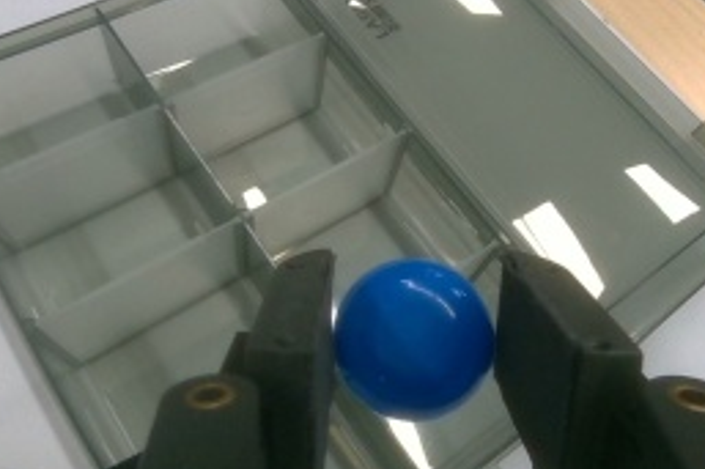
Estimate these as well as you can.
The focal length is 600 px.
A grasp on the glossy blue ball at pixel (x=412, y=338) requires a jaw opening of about 0.025 m.
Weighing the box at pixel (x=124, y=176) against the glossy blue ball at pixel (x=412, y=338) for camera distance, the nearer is the glossy blue ball.
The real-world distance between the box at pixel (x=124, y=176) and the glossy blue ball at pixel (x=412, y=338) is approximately 0.152 m.
